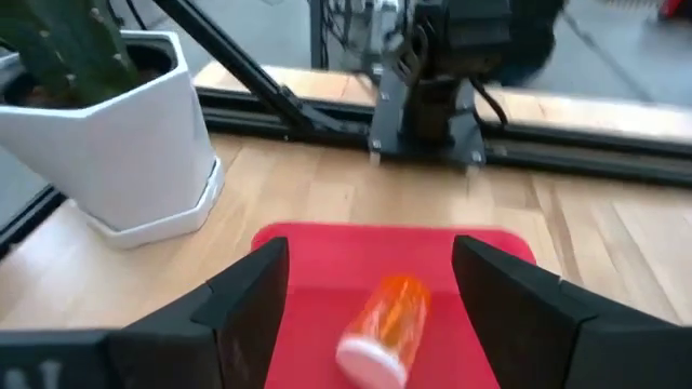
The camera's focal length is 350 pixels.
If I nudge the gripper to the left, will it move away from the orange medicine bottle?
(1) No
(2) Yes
2
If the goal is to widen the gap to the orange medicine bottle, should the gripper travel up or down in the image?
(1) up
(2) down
1
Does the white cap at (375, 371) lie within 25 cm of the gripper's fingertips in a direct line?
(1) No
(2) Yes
2
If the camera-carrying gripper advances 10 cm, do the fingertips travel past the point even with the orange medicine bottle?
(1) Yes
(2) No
1
